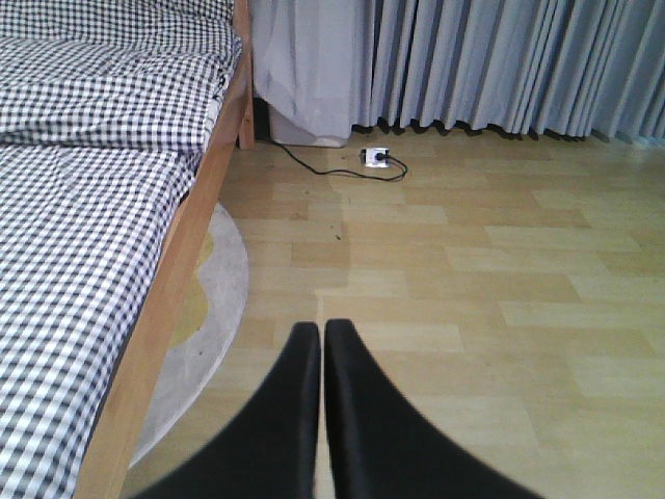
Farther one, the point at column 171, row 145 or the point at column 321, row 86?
the point at column 321, row 86
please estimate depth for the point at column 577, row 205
roughly 194 centimetres
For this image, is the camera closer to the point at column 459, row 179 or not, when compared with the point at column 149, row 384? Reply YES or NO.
NO
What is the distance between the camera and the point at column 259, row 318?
roughly 139 centimetres
